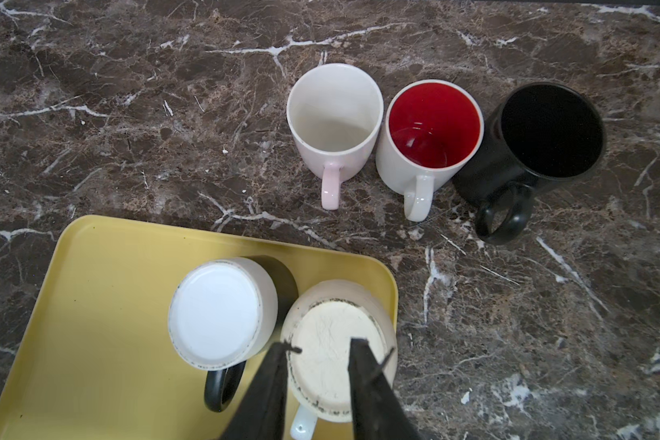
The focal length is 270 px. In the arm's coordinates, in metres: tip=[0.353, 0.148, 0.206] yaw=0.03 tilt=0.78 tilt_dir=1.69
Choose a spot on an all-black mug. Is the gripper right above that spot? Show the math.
All-black mug: pixel (543, 144)
Going straight down, the gripper lands at: (328, 324)
Error right in the image ≈ 0.208 m
Error up in the image ≈ 0.145 m
Image right, in the arm's axes = (cos(yaw), sin(yaw)) = (cos(0.03), sin(0.03)) = (1.000, 0.030)
Image up, in the arm's axes = (-sin(yaw), cos(yaw)) = (-0.030, 1.000)
Move = error right × image right + error up × image up = 0.208 × (1.000, 0.030) + 0.145 × (-0.030, 1.000) = (0.204, 0.151) m
Goal = tip + move = (0.353, 0.148) + (0.204, 0.151) = (0.557, 0.299) m
Distance to move = √(0.204² + 0.151²) = 0.254 m
Lined up (within 0.02 m)? 0.254 ≥ 0.02, so no
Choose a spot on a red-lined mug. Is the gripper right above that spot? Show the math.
Red-lined mug: pixel (433, 129)
Going straight down, the gripper lands at: (328, 324)
Error right in the image ≈ 0.116 m
Error up in the image ≈ 0.180 m
Image right, in the arm's axes = (cos(yaw), sin(yaw)) = (cos(0.03), sin(0.03)) = (1.000, 0.030)
Image up, in the arm's axes = (-sin(yaw), cos(yaw)) = (-0.030, 1.000)
Move = error right × image right + error up × image up = 0.116 × (1.000, 0.030) + 0.180 × (-0.030, 1.000) = (0.111, 0.183) m
Goal = tip + move = (0.353, 0.148) + (0.111, 0.183) = (0.464, 0.331) m
Distance to move = √(0.111² + 0.183²) = 0.214 m
Lined up (within 0.02 m)? 0.214 ≥ 0.02, so no
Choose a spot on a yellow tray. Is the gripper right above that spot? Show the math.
Yellow tray: pixel (102, 383)
Going straight down, the gripper lands at: (328, 324)
Error right in the image ≈ -0.239 m
Error up in the image ≈ -0.061 m
Image right, in the arm's axes = (cos(yaw), sin(yaw)) = (cos(0.03), sin(0.03)) = (1.000, 0.030)
Image up, in the arm's axes = (-sin(yaw), cos(yaw)) = (-0.030, 1.000)
Move = error right × image right + error up × image up = -0.239 × (1.000, 0.030) + (-0.061) × (-0.030, 1.000) = (-0.237, -0.068) m
Goal = tip + move = (0.353, 0.148) + (-0.237, -0.068) = (0.116, 0.080) m
Distance to move = √((-0.237)² + (-0.068)²) = 0.247 m
Lined up (within 0.02 m)? 0.247 ≥ 0.02, so no
